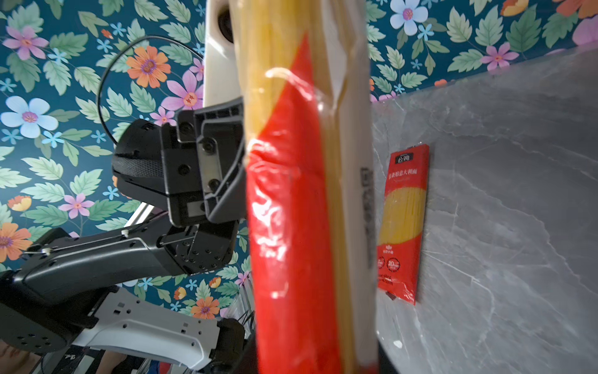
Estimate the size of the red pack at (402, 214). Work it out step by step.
Real span ≈ 28.3 cm
Endpoints: (394, 294), (409, 148)
Span in pixels = √((409 − 394)² + (294 − 148)²) = 147 px
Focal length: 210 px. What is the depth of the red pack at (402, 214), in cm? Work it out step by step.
Depth = focal length × real span / span in pixels = 210 × 28.3 / 147 = 40.4 cm
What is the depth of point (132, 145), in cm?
18.3
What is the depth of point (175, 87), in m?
0.607
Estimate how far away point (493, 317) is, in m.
0.251
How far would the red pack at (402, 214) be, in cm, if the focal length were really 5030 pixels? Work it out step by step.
Depth = focal length × real span / span in pixels = 5030 × 28.3 / 147 = 968.4 cm
